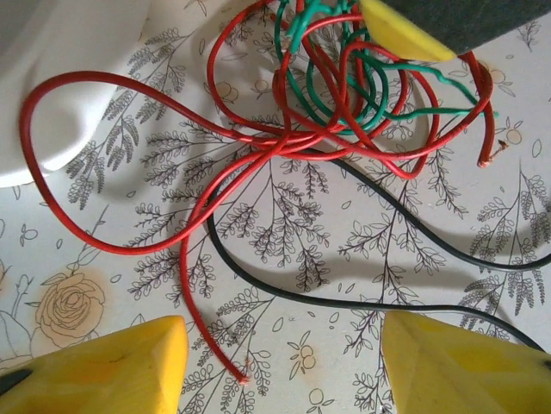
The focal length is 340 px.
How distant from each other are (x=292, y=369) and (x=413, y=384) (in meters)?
0.069

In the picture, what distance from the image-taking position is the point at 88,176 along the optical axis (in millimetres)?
153

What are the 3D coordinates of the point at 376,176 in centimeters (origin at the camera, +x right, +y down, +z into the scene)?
(4.7, -1.5, 16.1)

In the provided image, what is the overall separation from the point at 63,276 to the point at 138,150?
0.209 feet

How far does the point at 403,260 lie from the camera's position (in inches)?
5.85

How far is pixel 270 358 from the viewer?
13.4cm

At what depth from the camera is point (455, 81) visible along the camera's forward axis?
6.91 inches

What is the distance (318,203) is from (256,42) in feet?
0.316

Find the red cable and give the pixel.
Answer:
(113, 86)

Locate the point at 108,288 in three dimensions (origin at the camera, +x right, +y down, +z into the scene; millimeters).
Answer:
(-71, 34, 139)

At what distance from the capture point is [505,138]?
17.0 cm

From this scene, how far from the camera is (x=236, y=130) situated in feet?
0.540

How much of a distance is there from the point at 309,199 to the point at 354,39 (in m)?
0.088

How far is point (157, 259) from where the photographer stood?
143mm

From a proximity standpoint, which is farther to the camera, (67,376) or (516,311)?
(516,311)

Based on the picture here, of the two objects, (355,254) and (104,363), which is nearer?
(104,363)

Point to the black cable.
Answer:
[345, 304]

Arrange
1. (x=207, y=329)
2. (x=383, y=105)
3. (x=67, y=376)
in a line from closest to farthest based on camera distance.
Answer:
(x=67, y=376) → (x=207, y=329) → (x=383, y=105)

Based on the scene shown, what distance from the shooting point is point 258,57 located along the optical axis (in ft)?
0.585
